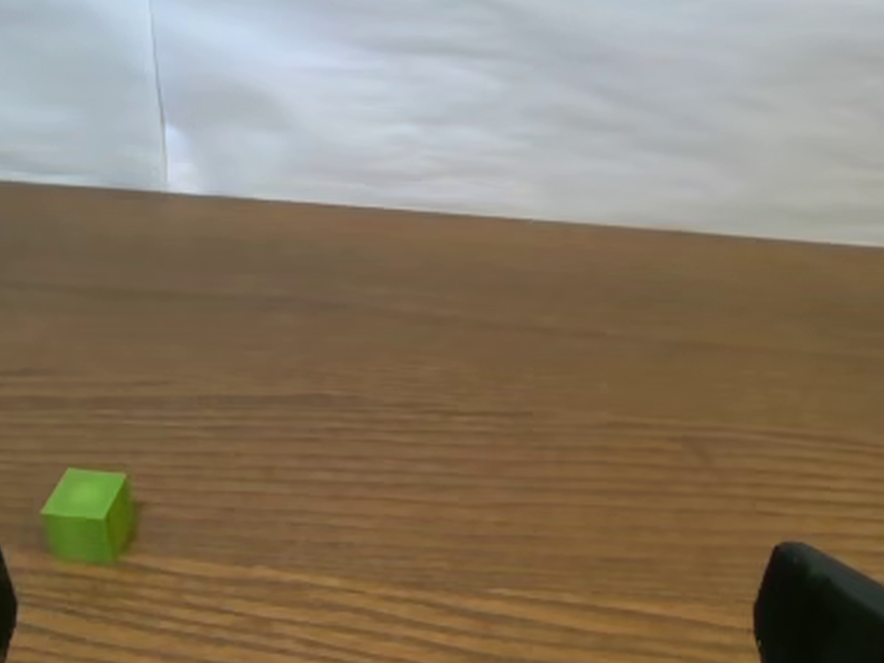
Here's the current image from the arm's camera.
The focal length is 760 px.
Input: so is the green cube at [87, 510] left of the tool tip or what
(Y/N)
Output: Y
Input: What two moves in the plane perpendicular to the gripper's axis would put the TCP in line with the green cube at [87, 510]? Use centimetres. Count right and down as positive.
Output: (-12, 13)
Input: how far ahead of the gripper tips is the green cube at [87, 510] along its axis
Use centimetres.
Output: 16
